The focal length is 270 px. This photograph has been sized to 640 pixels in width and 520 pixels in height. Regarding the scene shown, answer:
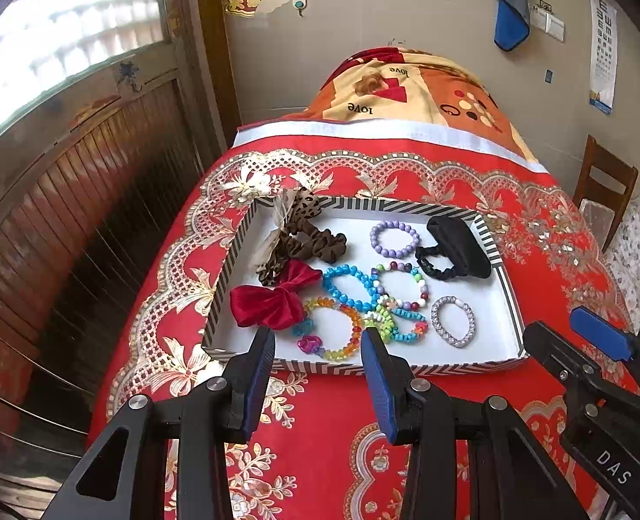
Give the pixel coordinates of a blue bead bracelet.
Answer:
(348, 285)

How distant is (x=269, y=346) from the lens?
10.9cm

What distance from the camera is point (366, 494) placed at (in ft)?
0.533

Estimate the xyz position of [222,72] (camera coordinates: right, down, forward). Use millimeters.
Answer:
(-279, -552, 608)

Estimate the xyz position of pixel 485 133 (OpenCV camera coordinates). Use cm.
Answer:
(35.9, -28.0, 45.7)

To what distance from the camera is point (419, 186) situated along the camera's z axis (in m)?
0.422

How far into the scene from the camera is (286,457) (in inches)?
7.40

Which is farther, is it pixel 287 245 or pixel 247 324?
pixel 287 245

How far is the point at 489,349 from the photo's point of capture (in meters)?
0.242

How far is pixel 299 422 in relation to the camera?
210 mm

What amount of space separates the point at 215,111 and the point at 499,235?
76.4 cm

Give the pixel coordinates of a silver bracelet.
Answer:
(453, 322)

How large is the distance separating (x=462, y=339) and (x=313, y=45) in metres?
0.785

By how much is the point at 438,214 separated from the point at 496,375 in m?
0.230

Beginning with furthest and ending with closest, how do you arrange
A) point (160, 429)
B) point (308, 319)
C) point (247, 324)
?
1. point (308, 319)
2. point (247, 324)
3. point (160, 429)

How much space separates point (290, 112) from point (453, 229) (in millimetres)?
665

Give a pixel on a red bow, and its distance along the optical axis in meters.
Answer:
[272, 302], 0.263 meters

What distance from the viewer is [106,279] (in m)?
0.358

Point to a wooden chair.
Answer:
(603, 182)

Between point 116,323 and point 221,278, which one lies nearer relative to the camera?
point 221,278

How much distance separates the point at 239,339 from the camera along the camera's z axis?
0.861 feet

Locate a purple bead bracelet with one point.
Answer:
(394, 239)
